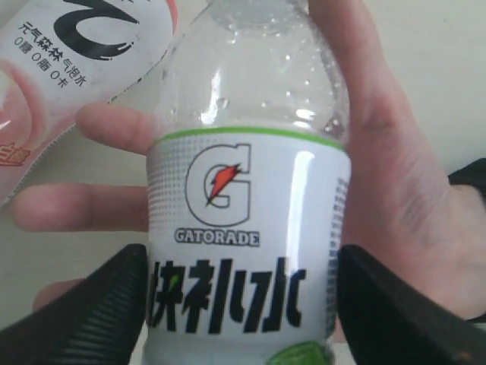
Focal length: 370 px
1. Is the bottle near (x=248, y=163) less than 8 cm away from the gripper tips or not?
Yes
